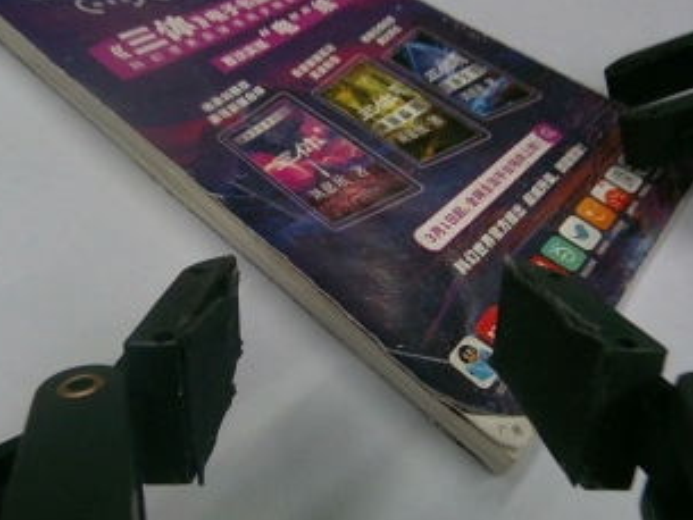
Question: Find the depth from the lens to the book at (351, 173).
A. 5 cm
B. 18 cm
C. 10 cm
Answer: B. 18 cm

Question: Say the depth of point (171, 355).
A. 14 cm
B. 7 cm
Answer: B. 7 cm

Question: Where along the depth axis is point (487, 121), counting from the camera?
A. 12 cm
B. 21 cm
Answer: B. 21 cm

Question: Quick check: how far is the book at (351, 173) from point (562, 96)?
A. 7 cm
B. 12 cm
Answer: B. 12 cm

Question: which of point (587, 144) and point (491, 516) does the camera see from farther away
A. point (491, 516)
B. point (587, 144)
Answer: B. point (587, 144)

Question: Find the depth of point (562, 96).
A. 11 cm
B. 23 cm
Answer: B. 23 cm

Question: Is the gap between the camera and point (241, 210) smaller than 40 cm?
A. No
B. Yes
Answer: B. Yes

